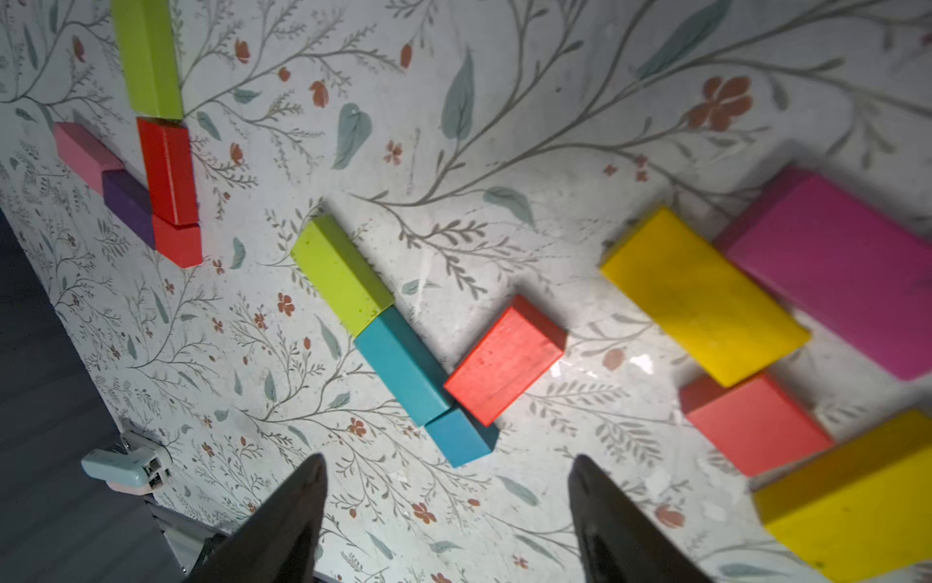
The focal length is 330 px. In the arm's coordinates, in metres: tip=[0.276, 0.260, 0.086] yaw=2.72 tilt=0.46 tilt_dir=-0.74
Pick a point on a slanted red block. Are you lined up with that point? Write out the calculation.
Slanted red block: pixel (505, 358)
Going straight down, the gripper lands at: (512, 362)
Gap right in the image ≈ -0.004 m
Gap up in the image ≈ 0.002 m
Image right, in the arm's axes = (cos(yaw), sin(yaw)) = (cos(2.72), sin(2.72)) = (-0.912, 0.409)
Image up, in the arm's axes = (-sin(yaw), cos(yaw)) = (-0.409, -0.912)
Move = gap right × image right + gap up × image up = -0.004 × (-0.912, 0.409) + 0.002 × (-0.409, -0.912) = (0.003, -0.003) m
Target = tip + move = (0.276, 0.260) + (0.003, -0.003) = (0.279, 0.257) m
Length of the move = √(0.003² + (-0.003)²) = 0.004 m
Lined up (within 0.02 m)? 0.004 < 0.02, so yes
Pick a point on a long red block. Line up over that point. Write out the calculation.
Long red block: pixel (168, 171)
Going straight down, the gripper lands at: (512, 362)
Gap right in the image ≈ -0.231 m
Gap up in the image ≈ 0.075 m
Image right, in the arm's axes = (cos(yaw), sin(yaw)) = (cos(2.72), sin(2.72)) = (-0.912, 0.409)
Image up, in the arm's axes = (-sin(yaw), cos(yaw)) = (-0.409, -0.912)
Move = gap right × image right + gap up × image up = -0.231 × (-0.912, 0.409) + 0.075 × (-0.409, -0.912) = (0.180, -0.163) m
Target = tip + move = (0.276, 0.260) + (0.180, -0.163) = (0.456, 0.097) m
Length of the move = √(0.180² + (-0.163)²) = 0.243 m
Lined up already (within 0.02 m)? 0.243 ≥ 0.02, so no
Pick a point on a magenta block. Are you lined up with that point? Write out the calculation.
Magenta block: pixel (837, 273)
Going straight down, the gripper lands at: (512, 362)
Gap right in the image ≈ 0.093 m
Gap up in the image ≈ 0.053 m
Image right, in the arm's axes = (cos(yaw), sin(yaw)) = (cos(2.72), sin(2.72)) = (-0.912, 0.409)
Image up, in the arm's axes = (-sin(yaw), cos(yaw)) = (-0.409, -0.912)
Move = gap right × image right + gap up × image up = 0.093 × (-0.912, 0.409) + 0.053 × (-0.409, -0.912) = (-0.106, -0.010) m
Target = tip + move = (0.276, 0.260) + (-0.106, -0.010) = (0.170, 0.250) m
Length of the move = √((-0.106)² + (-0.010)²) = 0.106 m
Lined up (within 0.02 m)? 0.106 ≥ 0.02, so no
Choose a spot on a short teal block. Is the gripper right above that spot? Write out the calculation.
Short teal block: pixel (458, 437)
Going straight down, the gripper lands at: (512, 362)
Gap right in the image ≈ -0.026 m
Gap up in the image ≈ -0.050 m
Image right, in the arm's axes = (cos(yaw), sin(yaw)) = (cos(2.72), sin(2.72)) = (-0.912, 0.409)
Image up, in the arm's axes = (-sin(yaw), cos(yaw)) = (-0.409, -0.912)
Move = gap right × image right + gap up × image up = -0.026 × (-0.912, 0.409) + (-0.050) × (-0.409, -0.912) = (0.044, 0.035) m
Target = tip + move = (0.276, 0.260) + (0.044, 0.035) = (0.320, 0.295) m
Length of the move = √(0.044² + 0.035²) = 0.056 m
Lined up (within 0.02 m)? 0.056 ≥ 0.02, so no
